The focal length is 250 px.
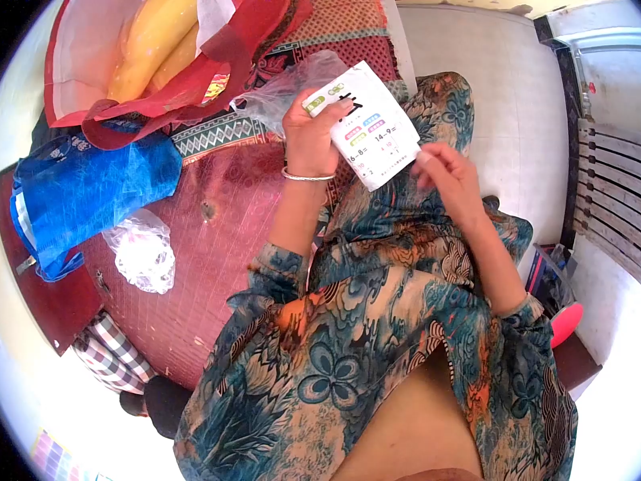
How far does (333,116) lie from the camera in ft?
0.808

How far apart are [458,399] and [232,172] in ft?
1.605

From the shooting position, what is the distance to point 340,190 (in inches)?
16.95

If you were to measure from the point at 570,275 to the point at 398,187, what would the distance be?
1.221m

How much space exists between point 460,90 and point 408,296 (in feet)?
1.150

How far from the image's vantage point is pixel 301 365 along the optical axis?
161 millimetres

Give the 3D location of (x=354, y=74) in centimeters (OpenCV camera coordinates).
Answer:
(3.2, -17.5, 21.5)

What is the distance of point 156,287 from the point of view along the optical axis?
51.4 cm

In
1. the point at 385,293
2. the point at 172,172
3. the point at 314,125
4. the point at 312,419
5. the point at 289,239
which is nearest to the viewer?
the point at 312,419

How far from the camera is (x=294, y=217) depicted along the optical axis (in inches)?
11.57

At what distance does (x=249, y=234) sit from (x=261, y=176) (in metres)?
0.134

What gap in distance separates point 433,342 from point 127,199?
0.521 m

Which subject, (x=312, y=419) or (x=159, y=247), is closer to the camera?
(x=312, y=419)

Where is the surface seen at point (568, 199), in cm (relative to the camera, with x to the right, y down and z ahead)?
(128.7, -22.5, 77.3)

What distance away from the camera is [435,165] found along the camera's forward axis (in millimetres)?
260

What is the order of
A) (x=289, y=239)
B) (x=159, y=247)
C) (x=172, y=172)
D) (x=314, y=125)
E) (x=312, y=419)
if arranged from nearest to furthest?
1. (x=312, y=419)
2. (x=314, y=125)
3. (x=289, y=239)
4. (x=172, y=172)
5. (x=159, y=247)

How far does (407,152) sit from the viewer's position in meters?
0.276

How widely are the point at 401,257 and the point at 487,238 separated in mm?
112

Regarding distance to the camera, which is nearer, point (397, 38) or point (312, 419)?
point (312, 419)

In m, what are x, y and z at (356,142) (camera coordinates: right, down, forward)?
(0.041, -0.116, 0.274)

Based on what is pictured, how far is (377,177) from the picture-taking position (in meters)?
0.288

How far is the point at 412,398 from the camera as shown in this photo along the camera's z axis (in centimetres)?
14.5

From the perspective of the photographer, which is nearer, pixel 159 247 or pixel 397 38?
pixel 397 38
